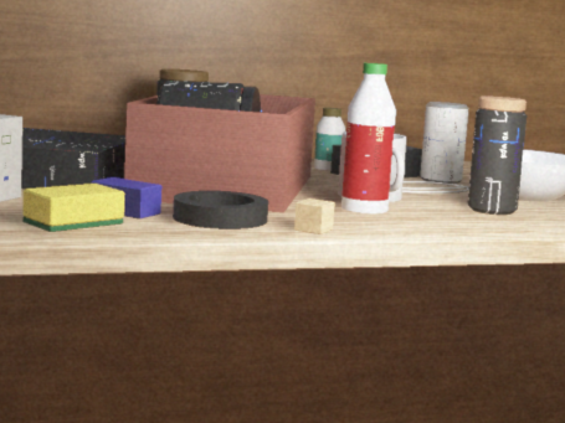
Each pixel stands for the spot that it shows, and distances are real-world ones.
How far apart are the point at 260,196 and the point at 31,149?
304 mm

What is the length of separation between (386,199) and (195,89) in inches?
10.90

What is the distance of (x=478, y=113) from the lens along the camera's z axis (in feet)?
4.132

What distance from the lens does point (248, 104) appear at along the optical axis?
119.7cm

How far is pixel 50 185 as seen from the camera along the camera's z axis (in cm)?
124.8

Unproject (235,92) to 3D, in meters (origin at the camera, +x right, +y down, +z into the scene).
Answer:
(-0.058, -0.147, 1.204)

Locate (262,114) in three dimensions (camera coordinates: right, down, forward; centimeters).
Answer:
(-2.4, -11.7, 118.1)

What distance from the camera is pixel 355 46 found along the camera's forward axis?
1.768 metres

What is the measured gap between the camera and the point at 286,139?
118.2 centimetres

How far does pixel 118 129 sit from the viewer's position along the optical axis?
1678 mm

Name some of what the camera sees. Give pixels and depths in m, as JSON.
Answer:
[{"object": "can", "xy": [443, 142], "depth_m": 1.487}, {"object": "cube", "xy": [314, 216], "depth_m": 1.086}, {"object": "bottle", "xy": [369, 144], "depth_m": 1.212}, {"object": "jar", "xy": [497, 155], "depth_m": 1.247}]

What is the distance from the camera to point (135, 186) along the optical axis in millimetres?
1117

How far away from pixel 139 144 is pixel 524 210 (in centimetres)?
52.1

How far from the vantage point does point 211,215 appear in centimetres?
108.3
